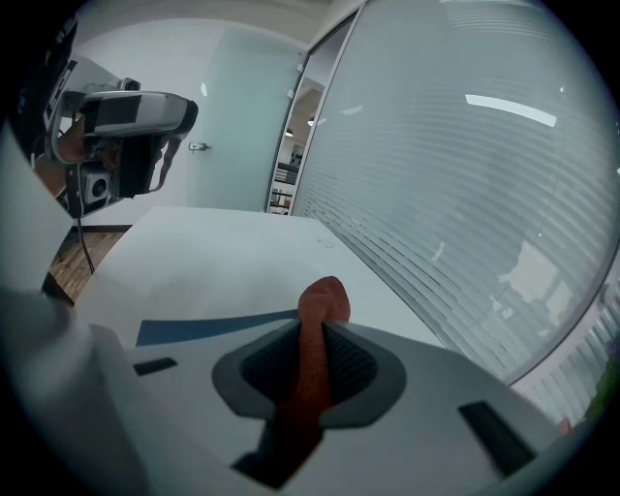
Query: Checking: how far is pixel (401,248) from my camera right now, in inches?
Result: It's about 13.3 inches away.
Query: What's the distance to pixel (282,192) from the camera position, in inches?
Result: Approximately 87.6 inches.
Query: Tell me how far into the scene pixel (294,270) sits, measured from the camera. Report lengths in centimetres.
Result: Somewhere near 30.2 centimetres.
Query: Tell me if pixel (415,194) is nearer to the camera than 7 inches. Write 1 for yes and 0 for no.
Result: 0
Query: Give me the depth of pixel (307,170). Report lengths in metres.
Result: Depth: 0.792 metres.
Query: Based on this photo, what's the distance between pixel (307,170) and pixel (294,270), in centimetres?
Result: Roughly 69.4 centimetres.
